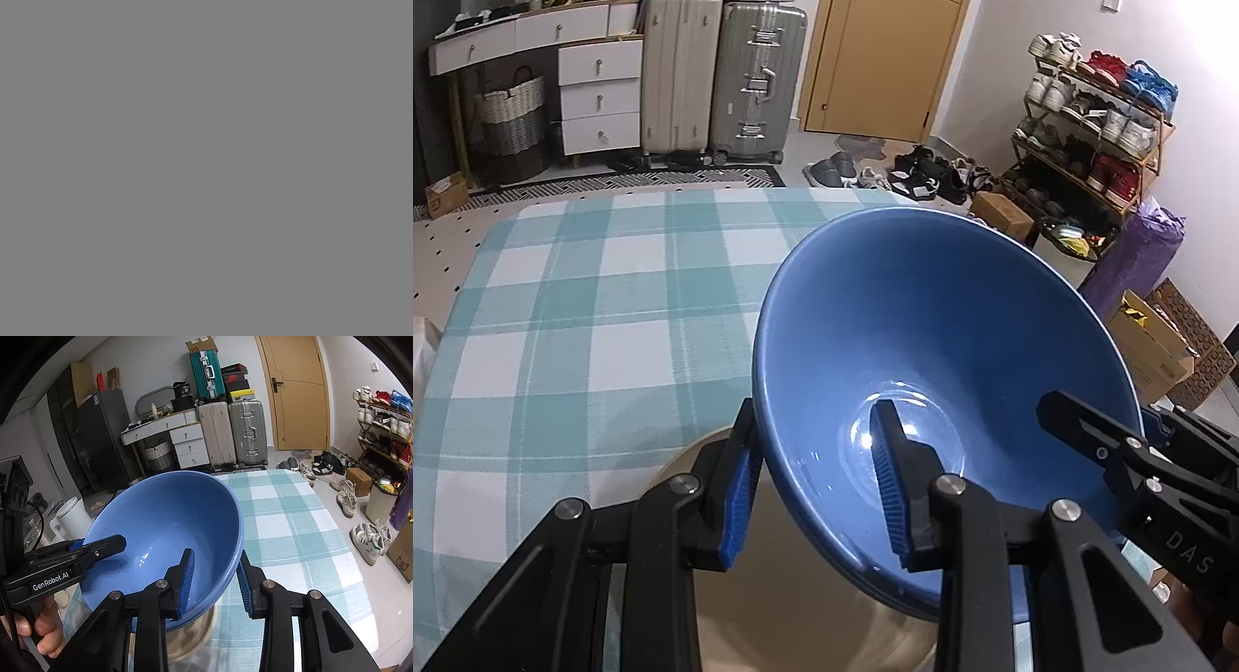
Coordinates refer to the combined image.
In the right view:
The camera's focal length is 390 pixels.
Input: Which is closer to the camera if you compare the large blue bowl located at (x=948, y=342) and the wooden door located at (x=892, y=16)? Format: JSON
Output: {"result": "large blue bowl"}
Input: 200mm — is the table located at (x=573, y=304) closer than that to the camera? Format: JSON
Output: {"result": false}
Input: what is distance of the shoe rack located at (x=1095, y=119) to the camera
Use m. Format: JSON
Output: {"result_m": 1.289}
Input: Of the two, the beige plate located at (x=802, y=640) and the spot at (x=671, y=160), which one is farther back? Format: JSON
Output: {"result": "spot at (x=671, y=160)"}
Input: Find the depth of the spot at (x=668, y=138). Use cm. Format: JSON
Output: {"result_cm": 167.7}
